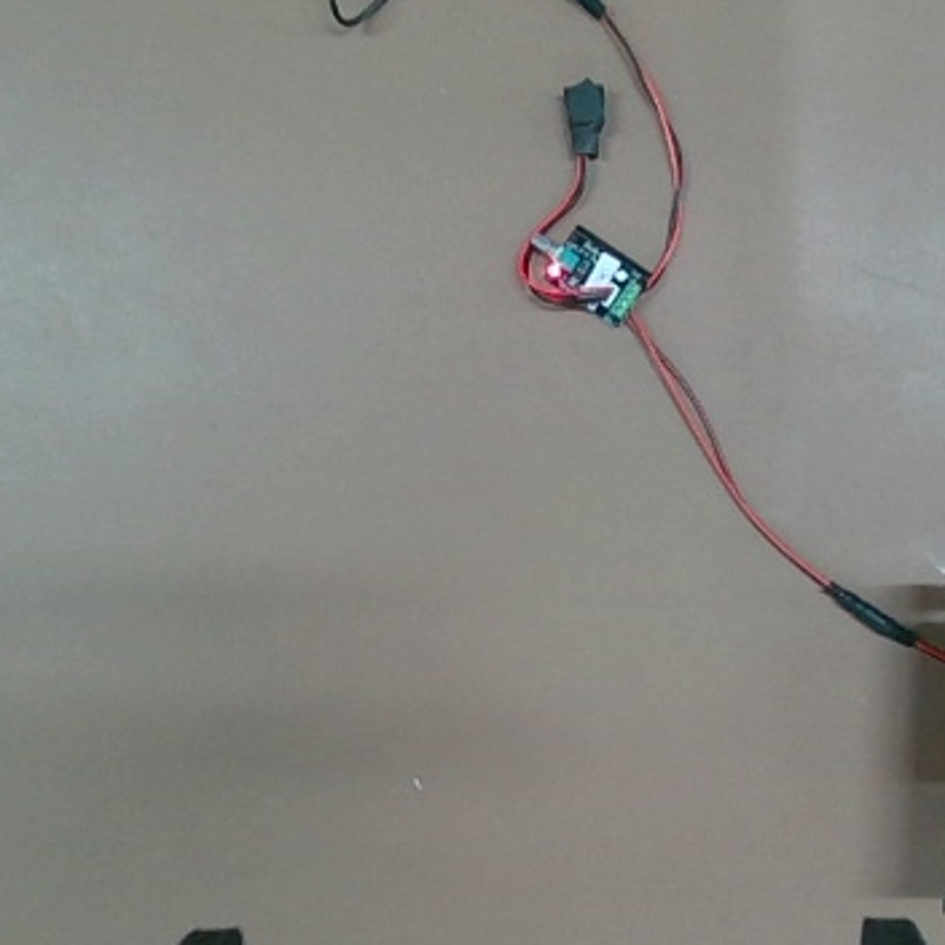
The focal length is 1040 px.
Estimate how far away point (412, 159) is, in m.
0.568
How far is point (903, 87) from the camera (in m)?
0.564
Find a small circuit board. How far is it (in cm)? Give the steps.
Location: (591, 261)
Edges: (559, 251), (635, 301)
Apparent span = √((635 - 559)² + (301 - 251)²) = 91 px
Real span ≈ 4.9 cm
Distance = focal length × real span / apparent span = 1040 × 4.9 / 91 = 56.0 cm
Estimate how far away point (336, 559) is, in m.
0.596
